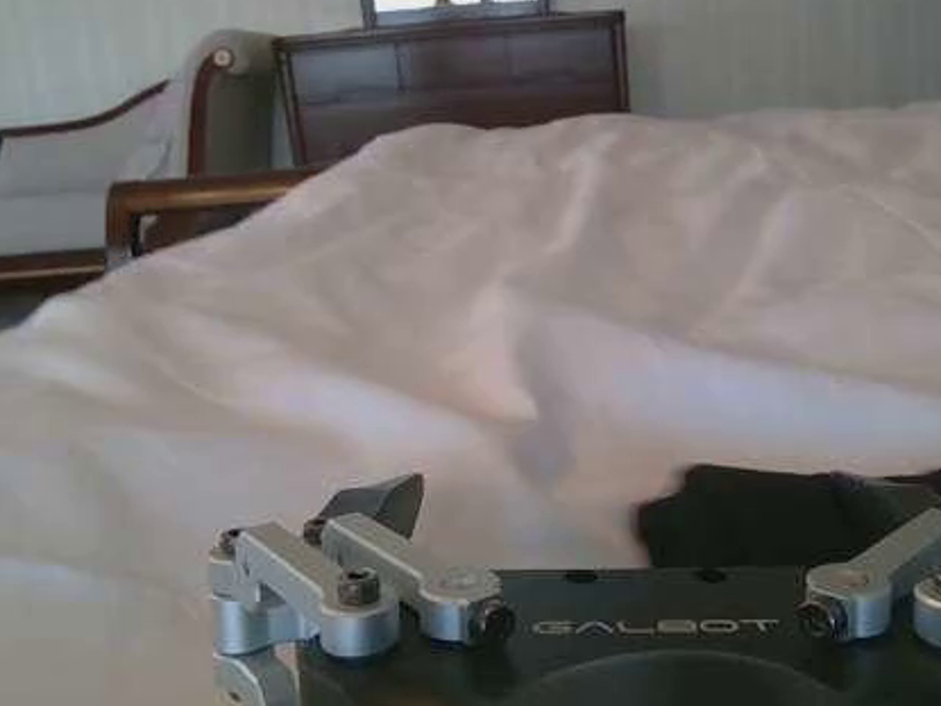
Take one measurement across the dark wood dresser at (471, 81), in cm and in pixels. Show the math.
Actual size ≈ 114.0 cm
Endpoints: (287, 102), (625, 64)
Size in pixels = sqrt((625 - 287)^2 + (102 - 64)^2) = 340 px
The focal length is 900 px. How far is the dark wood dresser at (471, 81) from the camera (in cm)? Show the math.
Distance from the camera = focal length * actual size / size in pixels = 900 * 114.0 / 340 = 301.8 cm
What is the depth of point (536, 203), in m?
0.71
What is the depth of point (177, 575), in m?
0.21
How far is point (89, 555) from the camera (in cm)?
20.6
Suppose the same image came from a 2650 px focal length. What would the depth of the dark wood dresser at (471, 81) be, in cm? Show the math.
Distance from the camera = focal length * actual size / size in pixels = 2650 * 114.0 / 340 = 888.5 cm
